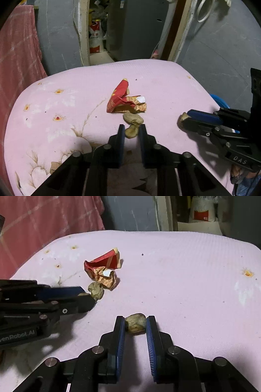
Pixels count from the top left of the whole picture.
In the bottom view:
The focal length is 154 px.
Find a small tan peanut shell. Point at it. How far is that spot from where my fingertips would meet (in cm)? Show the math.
Where the fingertips would meet: pixel (134, 323), depth ≈ 12.9 cm
Small tan peanut shell: pixel (135, 323), depth ≈ 12.0 cm
Ahead = object depth - fingertip depth = 12.0 - 12.9 = -0.9 cm
Right of the fingertips ≈ 0.1 cm
Down from the fingertips ≈ -0.3 cm
Total distance = √(ahead² + right² + down²) = √((-0.9)² + 0.1² + (-0.3)²) = 1.0 cm
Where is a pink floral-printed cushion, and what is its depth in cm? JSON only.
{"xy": [197, 274], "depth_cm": 15.5}
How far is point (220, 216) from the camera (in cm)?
106.8
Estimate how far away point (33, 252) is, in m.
0.344
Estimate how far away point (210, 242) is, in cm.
19.5
